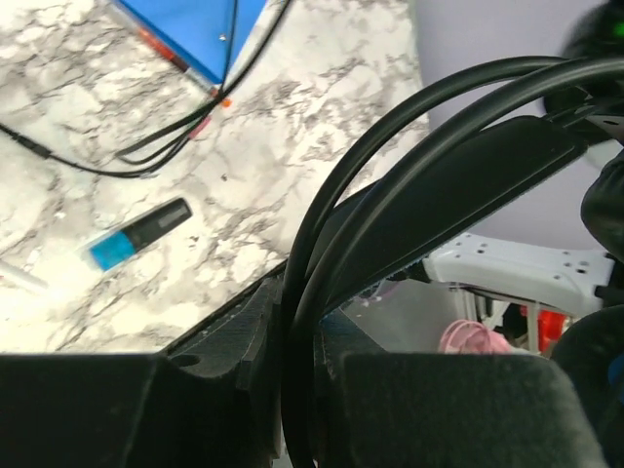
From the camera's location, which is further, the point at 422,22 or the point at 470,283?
the point at 422,22

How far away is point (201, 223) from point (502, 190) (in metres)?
0.38

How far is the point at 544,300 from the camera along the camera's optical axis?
41.8 cm

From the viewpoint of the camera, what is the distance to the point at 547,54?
58.1cm

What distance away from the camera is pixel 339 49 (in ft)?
1.81

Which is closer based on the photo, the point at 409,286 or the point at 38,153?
the point at 38,153

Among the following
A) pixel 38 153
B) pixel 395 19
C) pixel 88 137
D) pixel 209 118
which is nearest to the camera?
pixel 38 153

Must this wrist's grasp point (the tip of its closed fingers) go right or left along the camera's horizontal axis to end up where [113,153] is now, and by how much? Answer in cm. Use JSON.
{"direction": "left", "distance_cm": 18.8}

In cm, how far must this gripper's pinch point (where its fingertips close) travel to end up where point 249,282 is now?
35.7

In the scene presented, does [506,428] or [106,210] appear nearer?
[506,428]

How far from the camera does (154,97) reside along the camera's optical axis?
38.4 cm

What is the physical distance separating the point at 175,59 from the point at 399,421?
437 mm

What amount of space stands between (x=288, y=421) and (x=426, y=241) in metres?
0.06

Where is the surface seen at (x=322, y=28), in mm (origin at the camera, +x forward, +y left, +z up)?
(526, -10, 291)

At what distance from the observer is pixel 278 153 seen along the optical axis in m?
0.50

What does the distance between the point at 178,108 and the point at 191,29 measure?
79 mm

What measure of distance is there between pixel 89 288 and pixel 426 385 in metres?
0.41

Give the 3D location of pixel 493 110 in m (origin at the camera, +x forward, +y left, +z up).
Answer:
(0.100, -0.047, 0.034)

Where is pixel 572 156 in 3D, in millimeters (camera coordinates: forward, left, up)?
(104, -71, 23)

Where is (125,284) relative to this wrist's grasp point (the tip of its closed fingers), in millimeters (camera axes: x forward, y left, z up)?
(240, 188, -28)

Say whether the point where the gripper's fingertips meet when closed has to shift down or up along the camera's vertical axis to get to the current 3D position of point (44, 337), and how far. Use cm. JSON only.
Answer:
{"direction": "down", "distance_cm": 7.2}

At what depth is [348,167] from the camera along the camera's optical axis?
0.11 metres

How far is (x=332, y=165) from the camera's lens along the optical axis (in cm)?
57.5

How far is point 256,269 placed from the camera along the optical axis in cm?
50.2

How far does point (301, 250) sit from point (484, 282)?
0.42 meters

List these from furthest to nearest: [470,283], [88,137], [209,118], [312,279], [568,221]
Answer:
1. [568,221]
2. [470,283]
3. [209,118]
4. [88,137]
5. [312,279]

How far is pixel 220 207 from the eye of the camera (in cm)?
45.4
